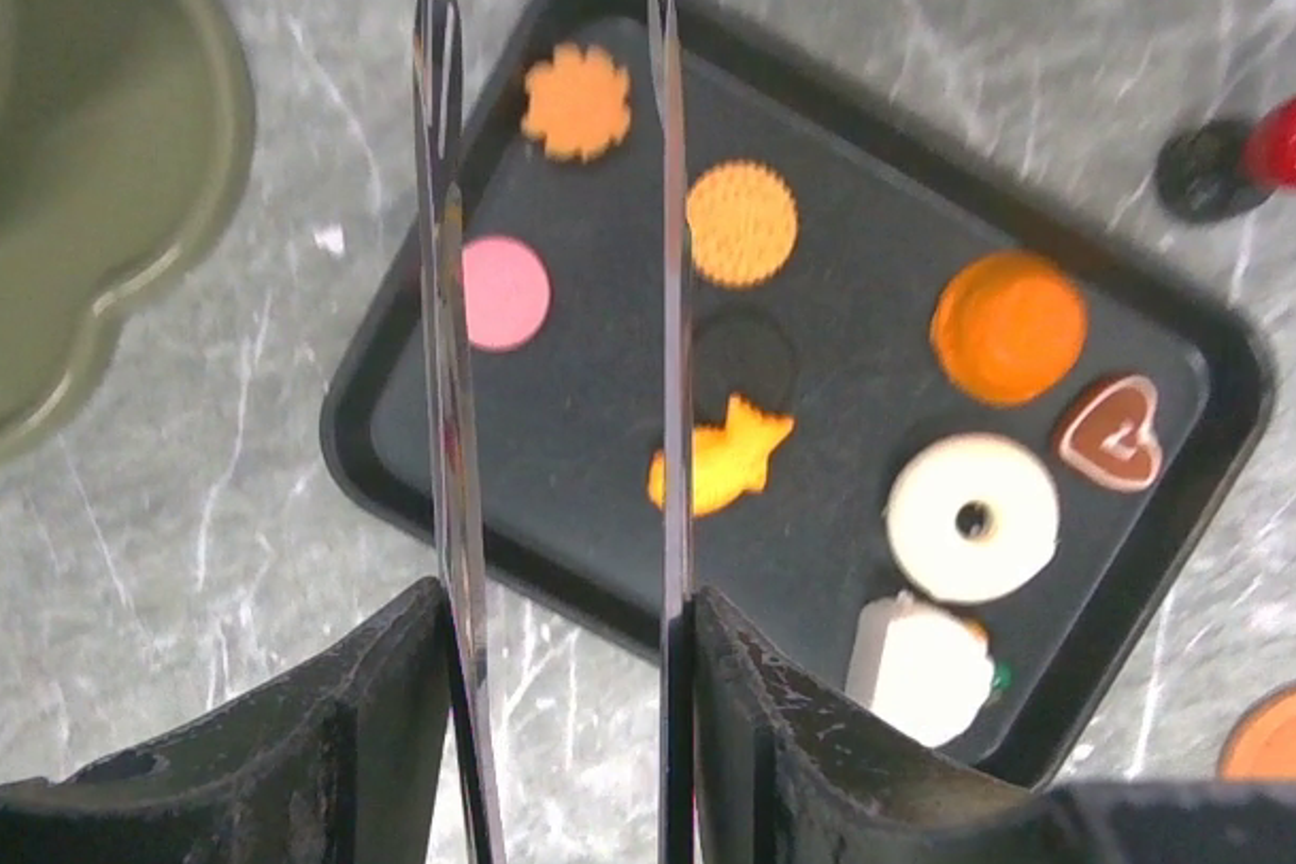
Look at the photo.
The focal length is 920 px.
> Would the dark disc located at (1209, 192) get closer to the centre if the camera's view shifted left?
(A) no (B) yes
(A) no
> In the image, which direction should the orange cookie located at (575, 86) be nudged to increase its distance from the dark disc, right or left?
(A) right (B) left
(B) left
